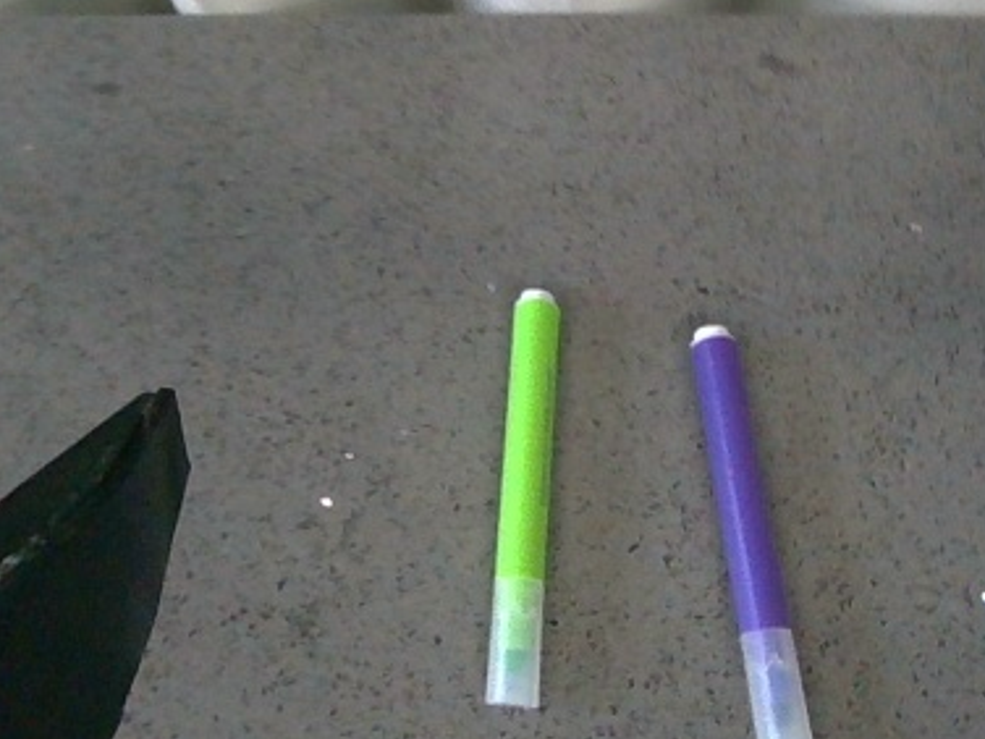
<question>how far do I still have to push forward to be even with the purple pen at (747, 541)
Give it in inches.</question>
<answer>5.8 in</answer>
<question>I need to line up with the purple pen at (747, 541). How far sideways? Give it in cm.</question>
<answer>6.7 cm to the right</answer>
